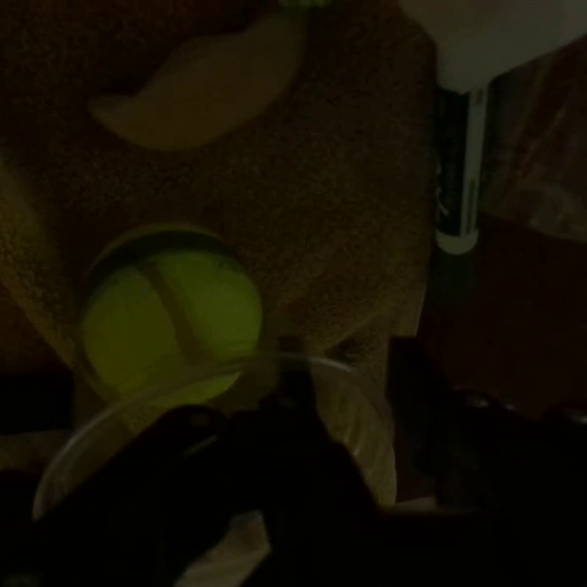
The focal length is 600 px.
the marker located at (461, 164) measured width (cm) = 1.5
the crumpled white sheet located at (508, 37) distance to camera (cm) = 16.2
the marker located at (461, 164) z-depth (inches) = 8.4
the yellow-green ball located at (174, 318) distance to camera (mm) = 192
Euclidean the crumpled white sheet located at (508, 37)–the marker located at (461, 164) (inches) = 2.2
